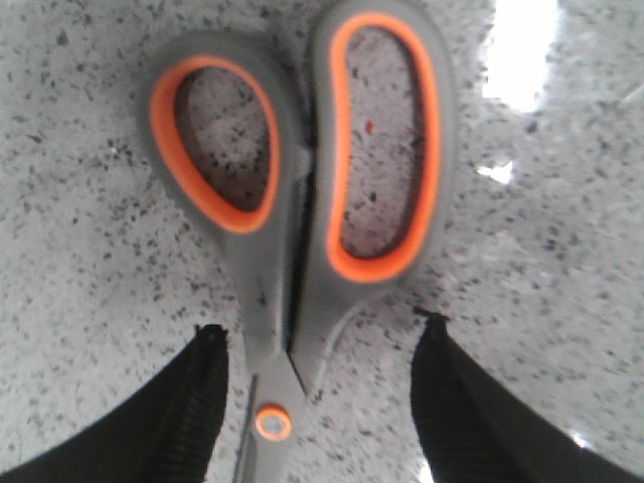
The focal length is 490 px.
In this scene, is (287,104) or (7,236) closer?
(287,104)

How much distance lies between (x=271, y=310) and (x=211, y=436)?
1.55 inches

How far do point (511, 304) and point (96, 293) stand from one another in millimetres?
120

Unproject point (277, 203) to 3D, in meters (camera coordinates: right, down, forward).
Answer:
(-0.011, -0.004, 0.122)

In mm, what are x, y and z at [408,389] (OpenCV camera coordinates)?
(26, 51, 149)

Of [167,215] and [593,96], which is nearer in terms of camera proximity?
[593,96]

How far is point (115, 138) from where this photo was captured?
0.432ft

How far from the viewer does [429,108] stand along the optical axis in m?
0.116

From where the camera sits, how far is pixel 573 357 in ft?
0.457

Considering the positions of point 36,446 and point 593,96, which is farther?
point 36,446

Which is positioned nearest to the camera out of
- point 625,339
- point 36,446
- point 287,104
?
point 287,104

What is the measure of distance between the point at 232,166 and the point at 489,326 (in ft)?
0.273

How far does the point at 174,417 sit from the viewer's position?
7.6cm

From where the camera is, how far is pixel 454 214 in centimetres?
12.9

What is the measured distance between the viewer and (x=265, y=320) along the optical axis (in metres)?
0.135

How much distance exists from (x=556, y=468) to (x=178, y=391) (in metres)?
0.057

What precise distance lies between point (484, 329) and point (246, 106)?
0.089 meters

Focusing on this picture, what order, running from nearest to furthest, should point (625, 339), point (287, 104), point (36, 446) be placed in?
point (287, 104) → point (625, 339) → point (36, 446)

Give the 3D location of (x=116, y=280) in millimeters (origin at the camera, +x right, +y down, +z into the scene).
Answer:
(-61, 17, 147)

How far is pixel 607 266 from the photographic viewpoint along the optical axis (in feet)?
0.423

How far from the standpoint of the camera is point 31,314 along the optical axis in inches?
6.08

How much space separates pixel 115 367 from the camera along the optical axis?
0.519ft
